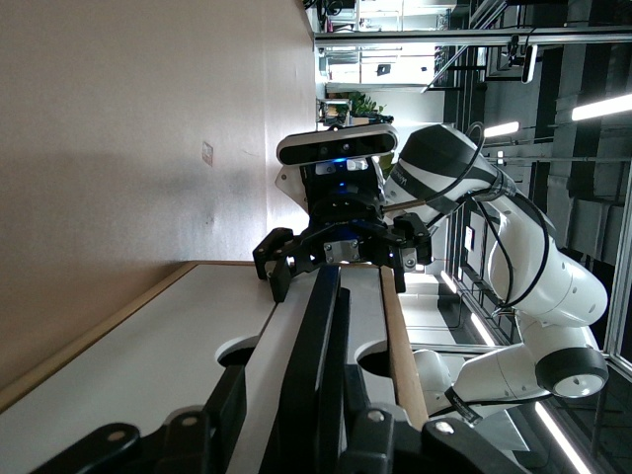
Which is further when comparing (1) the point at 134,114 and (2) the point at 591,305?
(2) the point at 591,305

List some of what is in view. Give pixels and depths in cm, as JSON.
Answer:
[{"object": "bar", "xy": [321, 337], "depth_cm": 18.9}]

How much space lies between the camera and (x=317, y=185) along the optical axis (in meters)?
0.339

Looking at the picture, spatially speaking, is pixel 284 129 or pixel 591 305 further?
pixel 284 129

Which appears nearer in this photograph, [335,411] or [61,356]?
[335,411]

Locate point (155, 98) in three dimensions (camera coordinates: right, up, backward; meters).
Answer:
(-0.142, 0.124, -0.329)

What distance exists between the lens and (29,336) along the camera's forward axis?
206 millimetres

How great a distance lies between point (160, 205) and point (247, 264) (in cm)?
10.2

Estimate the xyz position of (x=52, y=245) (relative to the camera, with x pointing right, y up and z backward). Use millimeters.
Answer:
(-155, -2, -221)

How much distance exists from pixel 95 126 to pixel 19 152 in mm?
65

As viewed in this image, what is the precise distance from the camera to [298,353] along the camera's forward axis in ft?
0.574

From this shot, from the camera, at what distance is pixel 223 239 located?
502 millimetres

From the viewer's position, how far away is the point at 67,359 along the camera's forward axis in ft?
0.745

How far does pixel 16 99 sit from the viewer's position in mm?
197

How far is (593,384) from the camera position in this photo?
50.4cm

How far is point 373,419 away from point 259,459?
0.066 meters

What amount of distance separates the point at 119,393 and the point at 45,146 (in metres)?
0.144

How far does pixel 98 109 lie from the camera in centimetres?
25.7
